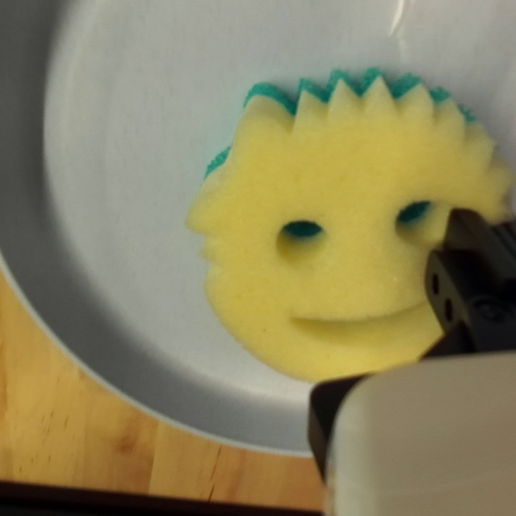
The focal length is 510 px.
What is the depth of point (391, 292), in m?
0.16
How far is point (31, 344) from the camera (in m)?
0.22
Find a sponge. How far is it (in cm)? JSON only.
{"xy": [347, 169], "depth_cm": 14.3}
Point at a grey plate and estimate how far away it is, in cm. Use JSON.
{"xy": [108, 83], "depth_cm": 16.2}
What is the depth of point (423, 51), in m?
0.16
